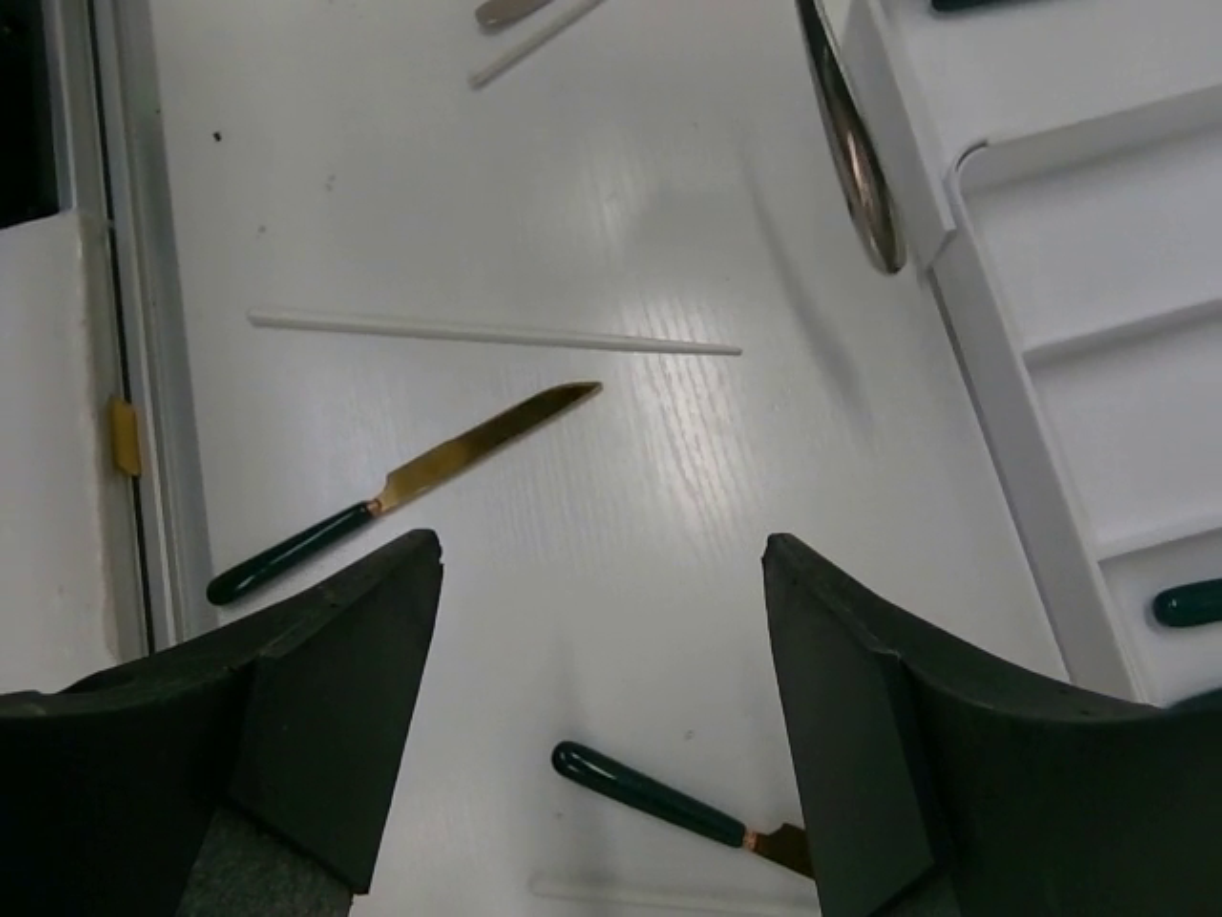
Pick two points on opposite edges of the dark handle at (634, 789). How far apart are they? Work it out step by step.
Real size: about 8.1 cm
Endpoints: (553, 751), (741, 841)
Size in the image = sqrt((741 - 553)^2 + (841 - 751)^2) = 208 px
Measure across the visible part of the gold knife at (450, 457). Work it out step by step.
Real size: about 18.9 cm
Endpoints: (209, 595), (584, 382)
Size in the image = sqrt((584 - 209)^2 + (595 - 382)^2) = 431 px
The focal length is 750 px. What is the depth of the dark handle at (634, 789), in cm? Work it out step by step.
Distance from the camera = focal length * real size / size in the image = 750 * 8.1 / 208 = 29.2 cm
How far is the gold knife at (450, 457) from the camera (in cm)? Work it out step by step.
Distance from the camera = focal length * real size / size in the image = 750 * 18.9 / 431 = 32.9 cm
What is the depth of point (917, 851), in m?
0.070
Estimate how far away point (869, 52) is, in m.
0.323
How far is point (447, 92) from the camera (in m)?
0.369
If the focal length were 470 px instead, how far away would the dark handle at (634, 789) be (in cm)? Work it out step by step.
Distance from the camera = focal length * real size / size in the image = 470 * 8.1 / 208 = 18.3 cm
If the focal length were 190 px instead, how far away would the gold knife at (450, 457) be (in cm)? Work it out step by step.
Distance from the camera = focal length * real size / size in the image = 190 * 18.9 / 431 = 8.3 cm
